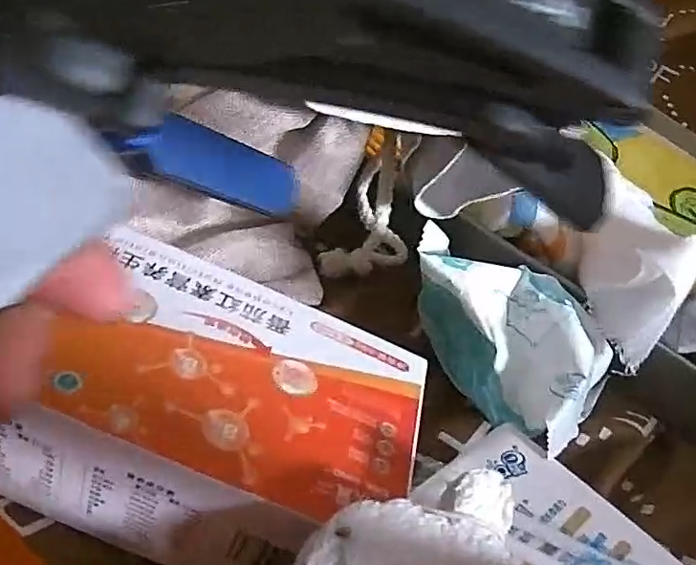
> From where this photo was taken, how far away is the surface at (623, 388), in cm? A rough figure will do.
Roughly 26 centimetres.
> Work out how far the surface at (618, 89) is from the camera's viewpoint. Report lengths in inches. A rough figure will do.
Estimated at 3 inches.
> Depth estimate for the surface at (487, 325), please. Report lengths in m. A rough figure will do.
Looks like 0.23 metres.
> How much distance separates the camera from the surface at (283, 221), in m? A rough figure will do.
0.29 metres or so.
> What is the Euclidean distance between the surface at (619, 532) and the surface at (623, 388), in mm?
88 millimetres
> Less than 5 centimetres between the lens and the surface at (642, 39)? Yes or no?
No.
